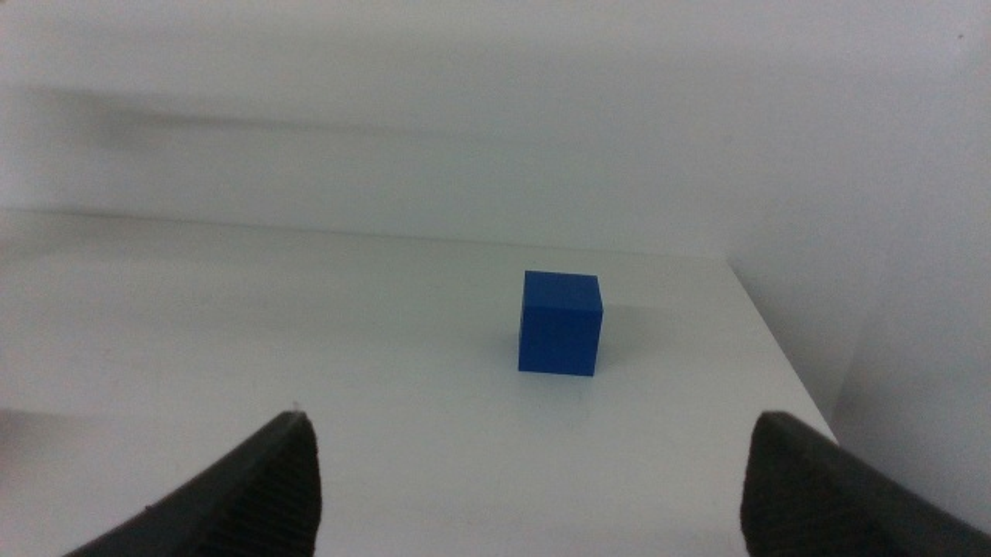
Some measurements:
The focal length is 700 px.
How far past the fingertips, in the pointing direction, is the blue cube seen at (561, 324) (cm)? The blue cube seen at (561, 324) is 30.4 cm ahead.
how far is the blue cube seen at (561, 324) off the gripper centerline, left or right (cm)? 3.3 cm right, roughly.
